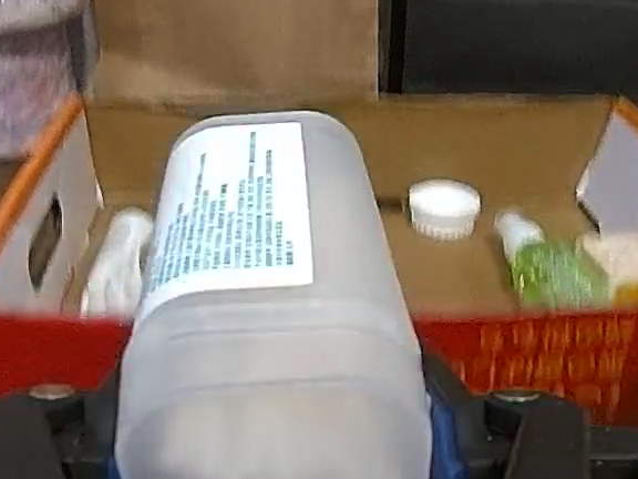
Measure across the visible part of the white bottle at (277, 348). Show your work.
True size ≈ 3.9 cm
Edge pixels: (126, 348), (418, 348)
Size in pixels = 418 - 126 = 292 px
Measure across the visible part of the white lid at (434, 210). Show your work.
True size ≈ 4.1 cm
Edge pixels: (409, 210), (480, 210)
Size in pixels = 480 - 409 = 71 px
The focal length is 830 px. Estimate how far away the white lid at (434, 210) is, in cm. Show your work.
Depth = focal length * true size / size in pixels = 830 * 4.1 / 71 = 47.9 cm
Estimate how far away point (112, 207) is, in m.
0.491
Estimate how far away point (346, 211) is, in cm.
12.9
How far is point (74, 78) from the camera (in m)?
0.605
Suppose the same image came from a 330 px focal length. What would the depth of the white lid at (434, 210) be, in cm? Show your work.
Depth = focal length * true size / size in pixels = 330 * 4.1 / 71 = 19.1 cm
